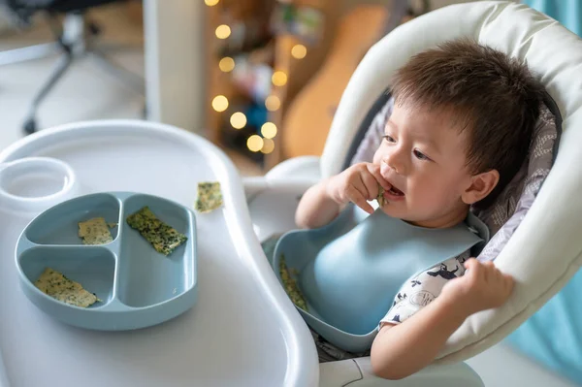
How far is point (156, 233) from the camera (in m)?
1.017
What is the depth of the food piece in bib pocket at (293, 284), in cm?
110.8
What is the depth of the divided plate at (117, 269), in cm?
93.5
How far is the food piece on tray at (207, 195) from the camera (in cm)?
110.9
